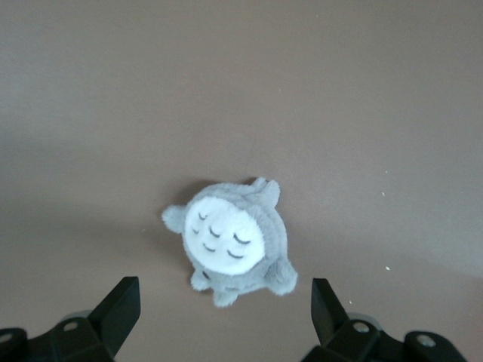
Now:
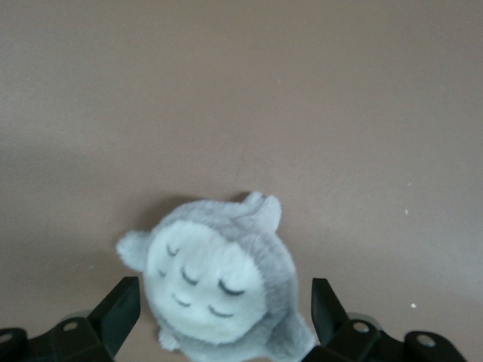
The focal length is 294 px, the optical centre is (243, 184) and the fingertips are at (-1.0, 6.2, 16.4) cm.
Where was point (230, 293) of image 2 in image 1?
[241, 242]
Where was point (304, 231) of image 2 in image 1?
[298, 207]
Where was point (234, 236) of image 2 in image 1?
[244, 206]
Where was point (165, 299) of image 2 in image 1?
[198, 247]
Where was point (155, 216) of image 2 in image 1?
[188, 195]
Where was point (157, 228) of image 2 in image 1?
[191, 202]
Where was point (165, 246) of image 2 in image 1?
[197, 213]
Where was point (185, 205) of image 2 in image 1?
[210, 186]
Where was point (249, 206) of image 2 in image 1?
[255, 187]
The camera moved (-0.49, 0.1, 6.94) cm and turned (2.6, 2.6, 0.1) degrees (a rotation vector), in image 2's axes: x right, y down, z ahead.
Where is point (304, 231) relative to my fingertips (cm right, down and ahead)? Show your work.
Match in image 1: (298, 207)
Lens distortion: small
Without the rotation = (298, 207) rotated by (-2.6, -2.6, -0.1) degrees = (285, 220)
Disparity in x = 285 - 304 = -19 px
Pixels from centre = 285 - 243 = 42 px
Depth = (focal length * move right - pixels from centre * move ahead) / disparity = (294 * (-0.49) - 42 * 6.94) / (-19) = (-144.06 - 291.48) / (-19) = -435.54 / (-19) = 22.9 cm
Right of the camera = (x - centre x) * depth / focal length = (304 - 243) * 22.9 / 294 = 4.8 cm
Down from the camera = (y - centre y) * depth / focal length = (231 - 184) * 22.9 / 294 = 3.7 cm
Offset = (right, down, depth) - fingertips = (4.8, 3.7, 22.9) - (-1.0, 6.2, 16.4) = (5.8, -2.5, 6.5) cm
Between the fingers? no
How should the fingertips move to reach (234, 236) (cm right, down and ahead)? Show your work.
Match in image 1: (244, 206)
Lens distortion: small
Without the rotation = (244, 206) rotated by (-2.6, -2.6, -0.1) degrees = (231, 220)
Disparity in y = 220 - 236 = -16 px
Pixels from centre = 220 - 184 = 36 px
Depth = (focal length * move down - pixels from centre * move ahead) / disparity = (294 * 0.1 - 36 * 6.94) / (-16) = (29.4 - 249.84) / (-16) = -220.44 / (-16) = 13.8 cm
Right of the camera = (x - centre x) * depth / focal length = (234 - 243) * 13.8 / 294 = -0.4 cm
Down from the camera = (y - centre y) * depth / focal length = (236 - 184) * 13.8 / 294 = 2.4 cm
Offset = (right, down, depth) - fingertips = (-0.4, 2.4, 13.8) - (-1.0, 6.2, 16.4) = (0.6, -3.8, -2.6) cm
Between the fingers? no
